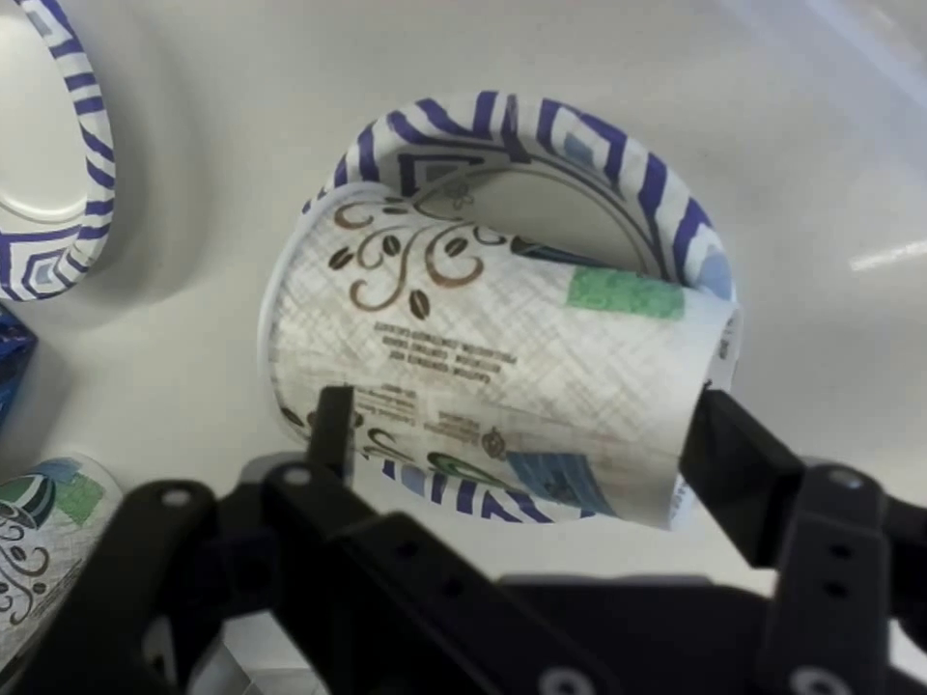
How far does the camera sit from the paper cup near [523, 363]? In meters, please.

0.165 m

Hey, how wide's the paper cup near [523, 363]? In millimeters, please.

62 mm

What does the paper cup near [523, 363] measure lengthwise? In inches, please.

4.4 in

